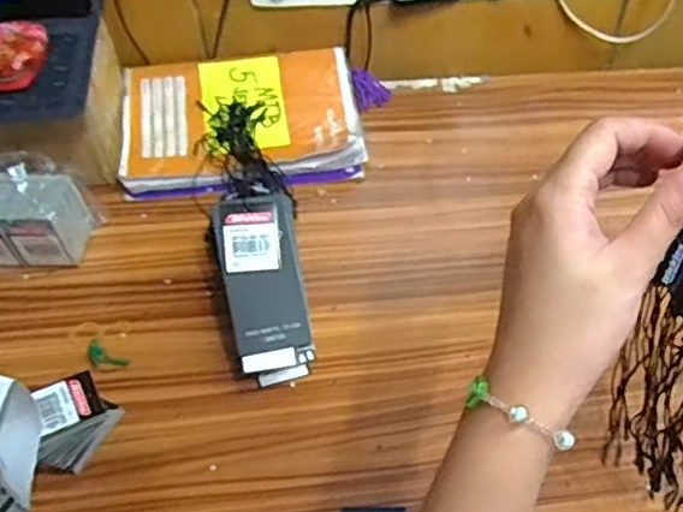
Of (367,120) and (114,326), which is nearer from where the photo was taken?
(114,326)

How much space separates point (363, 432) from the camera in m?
0.500

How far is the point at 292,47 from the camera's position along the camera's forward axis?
2.410 ft

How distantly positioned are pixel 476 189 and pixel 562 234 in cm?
36.2

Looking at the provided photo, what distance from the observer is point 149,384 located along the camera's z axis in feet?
1.746

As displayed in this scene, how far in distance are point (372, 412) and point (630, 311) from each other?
0.262 meters

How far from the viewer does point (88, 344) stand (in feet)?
1.838

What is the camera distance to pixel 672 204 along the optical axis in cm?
28.2

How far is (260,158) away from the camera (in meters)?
0.660

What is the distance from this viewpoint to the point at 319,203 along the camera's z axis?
2.109 ft

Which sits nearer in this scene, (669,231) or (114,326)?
(669,231)

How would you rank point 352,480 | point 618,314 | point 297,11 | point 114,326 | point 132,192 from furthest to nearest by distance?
point 297,11 → point 132,192 → point 114,326 → point 352,480 → point 618,314

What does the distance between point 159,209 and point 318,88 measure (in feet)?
0.617

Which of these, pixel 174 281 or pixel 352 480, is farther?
pixel 174 281

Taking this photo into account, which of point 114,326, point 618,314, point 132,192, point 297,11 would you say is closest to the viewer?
point 618,314

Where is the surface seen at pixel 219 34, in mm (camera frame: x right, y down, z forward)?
(-108, -203, 728)

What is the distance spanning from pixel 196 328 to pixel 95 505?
0.142 m

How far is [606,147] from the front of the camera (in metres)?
0.293

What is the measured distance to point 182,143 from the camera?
0.681 m

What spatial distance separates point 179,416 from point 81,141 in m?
0.253

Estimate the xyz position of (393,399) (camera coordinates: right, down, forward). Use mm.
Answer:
(38, 102, 515)

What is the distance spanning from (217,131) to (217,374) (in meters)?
0.247

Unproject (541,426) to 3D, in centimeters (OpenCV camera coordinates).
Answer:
(7.8, 6.6, 27.3)
